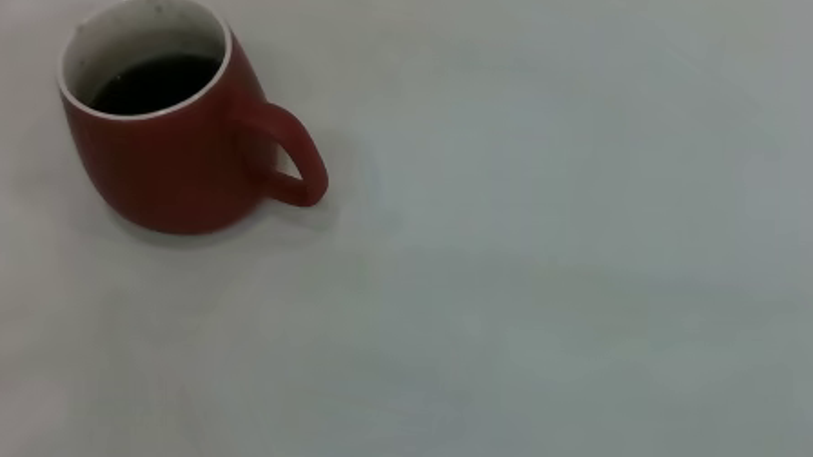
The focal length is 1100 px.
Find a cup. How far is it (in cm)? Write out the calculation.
Location: (160, 145)
Endpoints: (96, 190), (253, 72)
Size in pixels = sqrt((253 - 96)**2 + (190 - 72)**2) = 196 px
Actual size ~ 9.6 cm
Depth = focal length * actual size / size in pixels = 1100 * 9.6 / 196 = 53.9 cm
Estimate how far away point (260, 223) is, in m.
0.570
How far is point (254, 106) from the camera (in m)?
0.522
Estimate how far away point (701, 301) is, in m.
0.549
